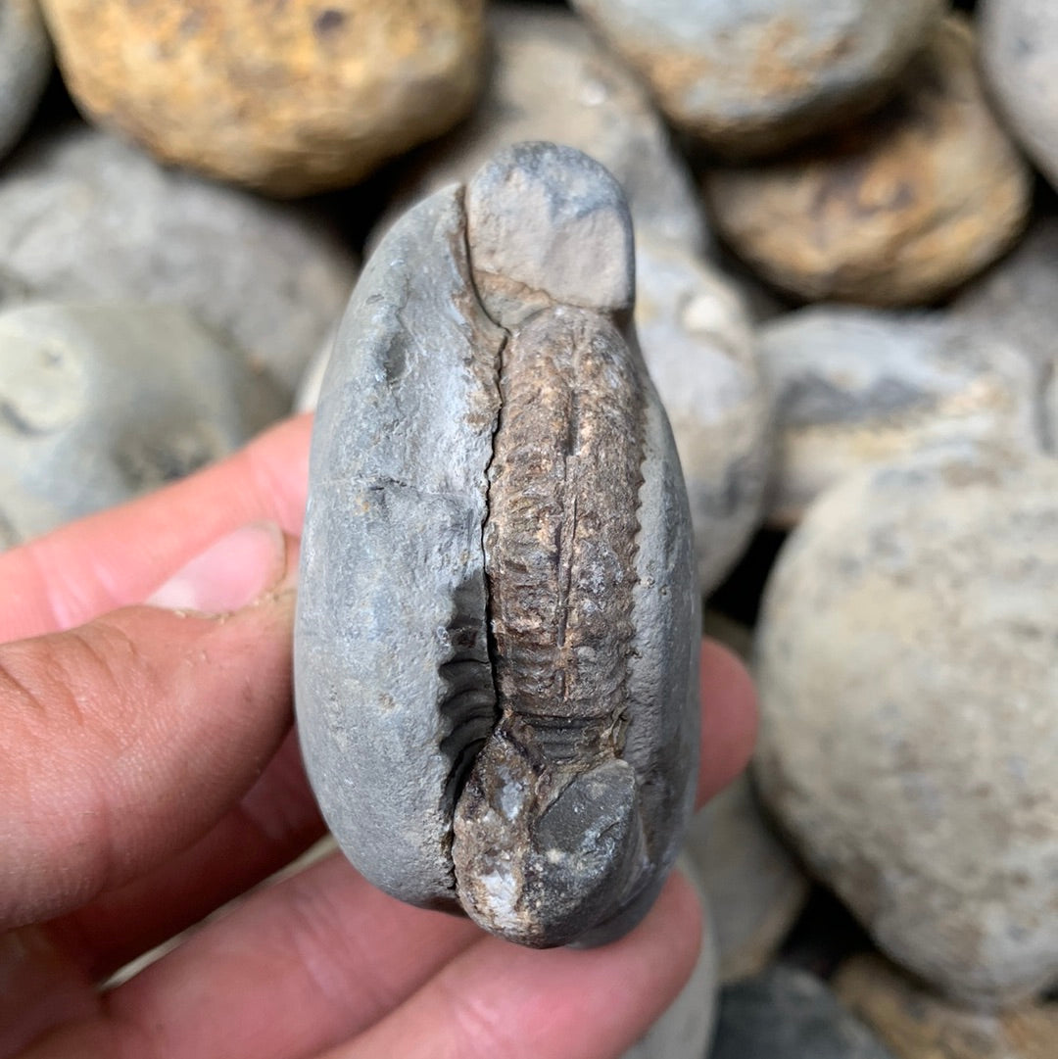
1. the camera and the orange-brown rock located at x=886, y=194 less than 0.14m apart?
no
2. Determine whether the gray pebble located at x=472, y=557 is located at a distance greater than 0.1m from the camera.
yes
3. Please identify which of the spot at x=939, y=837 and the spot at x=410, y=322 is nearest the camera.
the spot at x=410, y=322
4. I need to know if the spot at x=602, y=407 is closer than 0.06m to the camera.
no
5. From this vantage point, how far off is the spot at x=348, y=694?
0.142m
